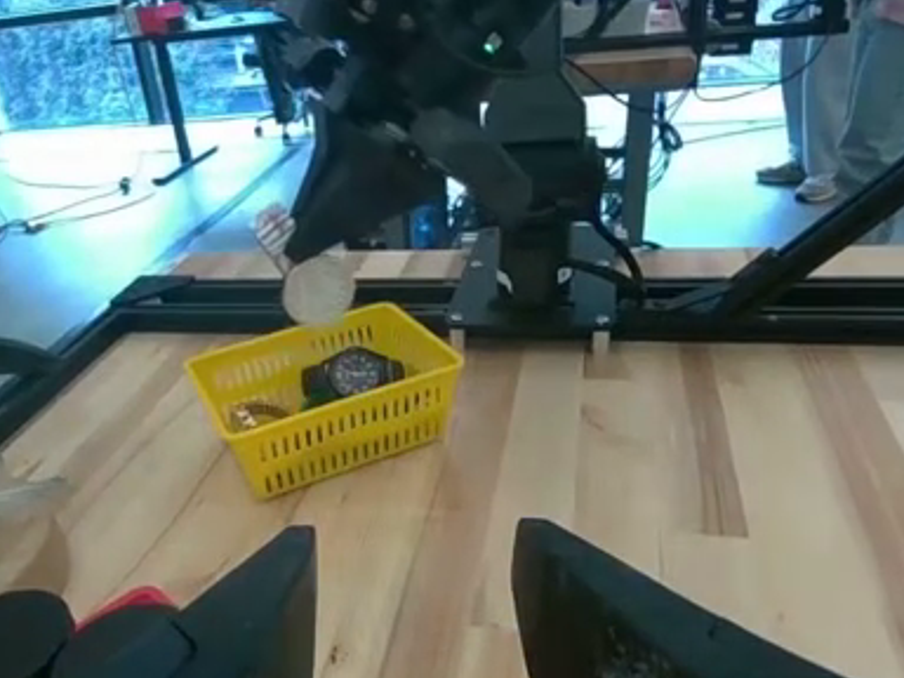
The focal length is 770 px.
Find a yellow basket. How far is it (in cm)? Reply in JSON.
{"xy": [366, 427], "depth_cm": 45.5}
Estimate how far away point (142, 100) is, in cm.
451.8
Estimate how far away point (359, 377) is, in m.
0.51
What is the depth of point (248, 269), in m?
0.79
